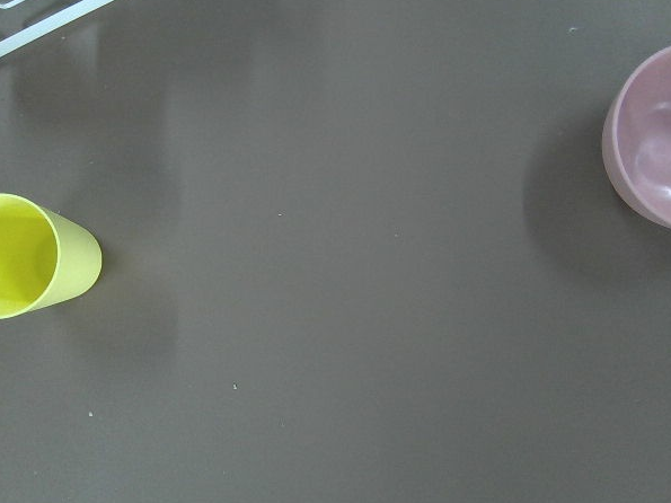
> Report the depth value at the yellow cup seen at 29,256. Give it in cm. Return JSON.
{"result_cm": 38.5}
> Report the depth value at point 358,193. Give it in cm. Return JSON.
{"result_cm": 39.9}
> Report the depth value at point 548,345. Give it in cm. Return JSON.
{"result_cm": 39.2}
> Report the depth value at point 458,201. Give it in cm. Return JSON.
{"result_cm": 39.9}
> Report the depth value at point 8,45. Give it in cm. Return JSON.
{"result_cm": 40.6}
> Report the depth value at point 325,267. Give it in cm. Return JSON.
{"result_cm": 39.5}
